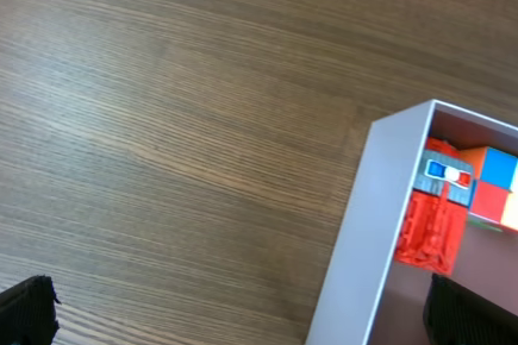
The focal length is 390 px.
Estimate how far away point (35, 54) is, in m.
0.305
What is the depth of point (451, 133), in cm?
27.4
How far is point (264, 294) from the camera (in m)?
0.304
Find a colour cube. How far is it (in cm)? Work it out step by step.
Location: (510, 180)
Opposite edges: (487, 222), (507, 153)
Apparent span = sqrt((507 - 487)^2 + (222 - 153)^2) = 72 px
True span ≈ 5.1 cm
Distance from the camera = focal length * true span / apparent span = 390 * 5.1 / 72 = 27.6 cm
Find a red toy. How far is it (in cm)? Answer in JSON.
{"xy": [438, 204], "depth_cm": 25.0}
